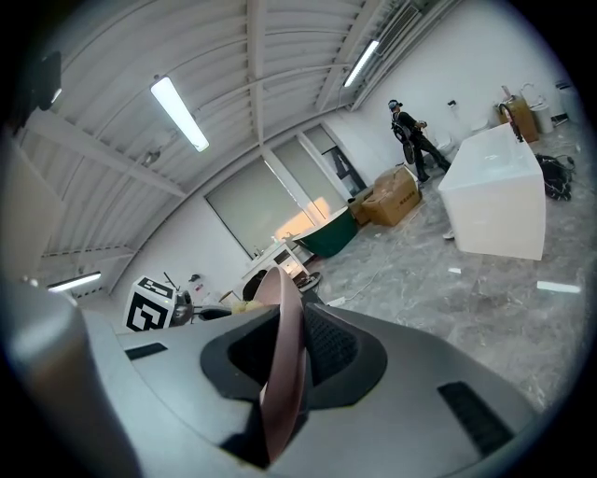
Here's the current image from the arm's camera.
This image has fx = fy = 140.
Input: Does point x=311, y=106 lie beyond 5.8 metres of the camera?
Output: No.
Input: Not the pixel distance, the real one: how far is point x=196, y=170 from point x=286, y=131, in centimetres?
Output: That's roughly 223.4 centimetres.
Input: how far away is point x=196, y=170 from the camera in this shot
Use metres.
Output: I'd say 2.275 metres.
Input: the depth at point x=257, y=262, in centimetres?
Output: It's roughly 244.2 centimetres from the lens.
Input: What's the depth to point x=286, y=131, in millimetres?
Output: The camera is 2956 millimetres from point x=286, y=131.
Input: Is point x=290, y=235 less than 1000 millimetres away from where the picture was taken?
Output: No.
